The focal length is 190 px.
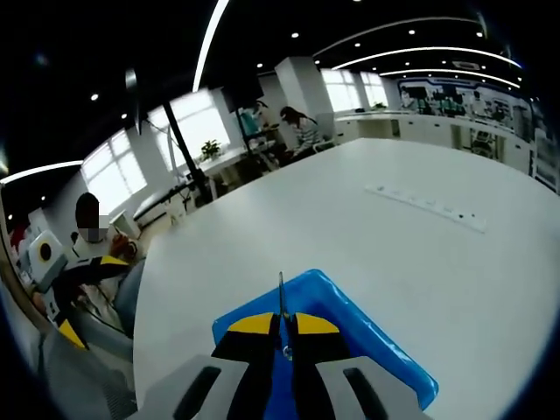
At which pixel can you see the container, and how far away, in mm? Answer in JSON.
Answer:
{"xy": [349, 332], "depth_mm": 149}

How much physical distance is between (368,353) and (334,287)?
75 mm

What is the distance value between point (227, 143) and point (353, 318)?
4.385m

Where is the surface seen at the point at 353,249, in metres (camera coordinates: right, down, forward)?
(0.107, 0.038, 0.260)

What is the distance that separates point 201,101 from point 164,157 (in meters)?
1.535

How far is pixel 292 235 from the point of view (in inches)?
13.29

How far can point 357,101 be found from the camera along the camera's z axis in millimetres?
4490

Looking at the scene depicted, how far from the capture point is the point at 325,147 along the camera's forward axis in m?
1.903

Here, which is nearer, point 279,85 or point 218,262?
point 218,262

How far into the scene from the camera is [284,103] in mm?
3864

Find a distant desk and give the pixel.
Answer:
(357, 116)

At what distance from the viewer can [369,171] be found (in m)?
0.492

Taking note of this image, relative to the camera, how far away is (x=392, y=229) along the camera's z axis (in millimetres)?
265

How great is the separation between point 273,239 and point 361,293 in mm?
195

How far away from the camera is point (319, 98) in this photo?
128.18 inches

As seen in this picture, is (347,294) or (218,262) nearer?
(347,294)

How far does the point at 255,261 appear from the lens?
30.8 centimetres

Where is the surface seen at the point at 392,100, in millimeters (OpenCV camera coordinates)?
(3884, -4391, 4546)

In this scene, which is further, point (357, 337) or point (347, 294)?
point (347, 294)
